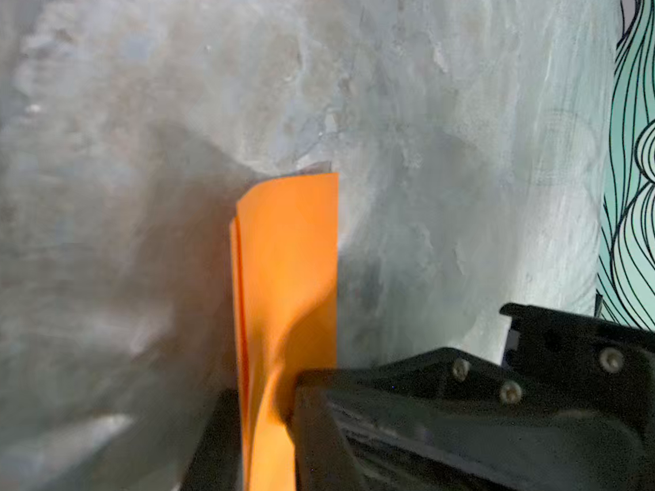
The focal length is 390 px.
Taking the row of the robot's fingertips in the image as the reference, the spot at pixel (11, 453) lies below it.
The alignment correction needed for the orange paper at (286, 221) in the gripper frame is 4 millimeters to the right and 34 millimeters up.
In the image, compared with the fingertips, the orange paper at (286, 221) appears higher.
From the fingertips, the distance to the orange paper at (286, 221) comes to 43 millimeters.
